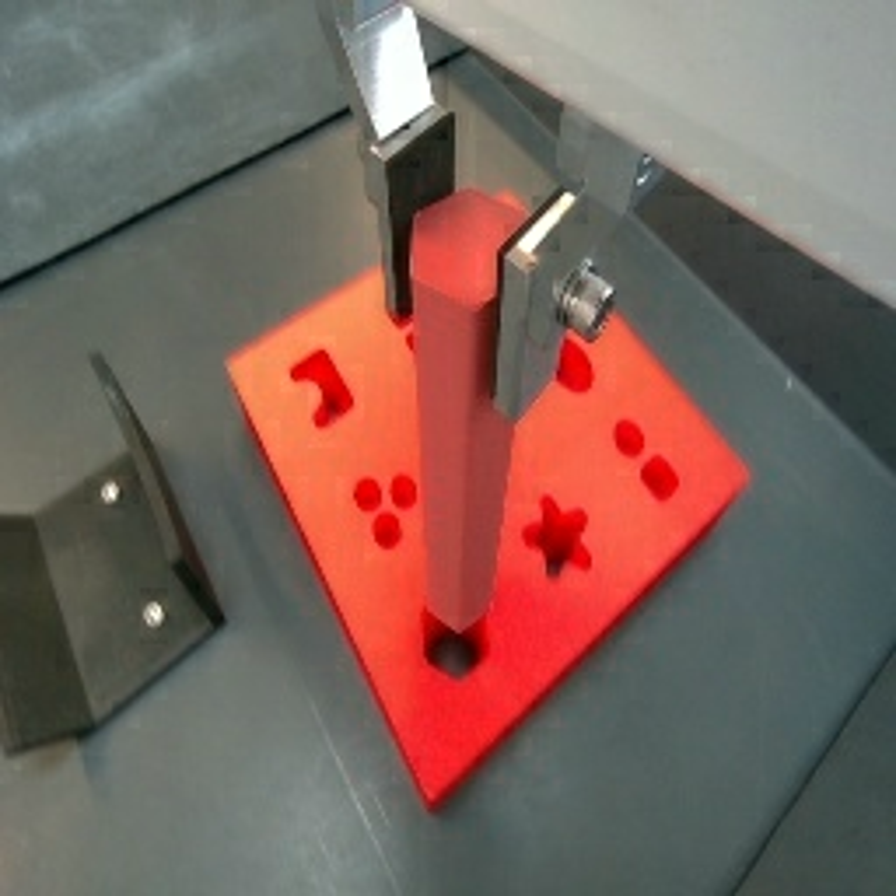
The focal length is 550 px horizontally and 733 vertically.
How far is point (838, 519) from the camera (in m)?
0.361
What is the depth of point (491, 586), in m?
0.237
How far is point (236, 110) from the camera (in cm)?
47.9
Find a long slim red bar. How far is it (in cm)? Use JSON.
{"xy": [463, 442], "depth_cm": 15.6}
